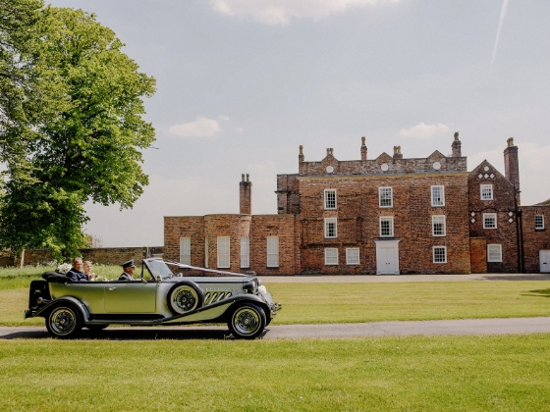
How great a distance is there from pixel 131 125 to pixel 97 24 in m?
6.00

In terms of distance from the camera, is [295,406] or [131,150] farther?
[131,150]

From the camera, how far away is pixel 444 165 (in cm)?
4199

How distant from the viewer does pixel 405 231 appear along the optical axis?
41.9 metres

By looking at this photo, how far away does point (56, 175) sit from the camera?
1128 inches

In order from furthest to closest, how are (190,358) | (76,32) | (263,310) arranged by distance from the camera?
1. (76,32)
2. (263,310)
3. (190,358)

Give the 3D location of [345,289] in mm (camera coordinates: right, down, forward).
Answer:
(3138, 3753, 23746)

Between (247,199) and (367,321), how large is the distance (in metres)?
32.8

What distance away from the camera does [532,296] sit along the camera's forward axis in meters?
19.2

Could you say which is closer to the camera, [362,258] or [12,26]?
[12,26]

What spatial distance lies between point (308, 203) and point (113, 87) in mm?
18913

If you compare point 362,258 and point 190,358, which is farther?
point 362,258

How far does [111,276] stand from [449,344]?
72.2 ft

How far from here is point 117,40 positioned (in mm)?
32029

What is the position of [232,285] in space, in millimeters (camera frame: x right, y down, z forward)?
(-887, 1664, 11036)

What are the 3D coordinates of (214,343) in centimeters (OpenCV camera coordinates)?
(-109, 250, 962)

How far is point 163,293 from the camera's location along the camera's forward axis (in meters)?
10.8

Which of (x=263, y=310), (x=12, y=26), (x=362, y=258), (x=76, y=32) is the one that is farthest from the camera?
(x=362, y=258)

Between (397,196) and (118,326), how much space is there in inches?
1282

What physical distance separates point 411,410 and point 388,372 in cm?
155

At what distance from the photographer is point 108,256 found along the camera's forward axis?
4077cm

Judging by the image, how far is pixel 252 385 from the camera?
6647 millimetres

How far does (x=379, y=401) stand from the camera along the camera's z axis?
6.04 metres
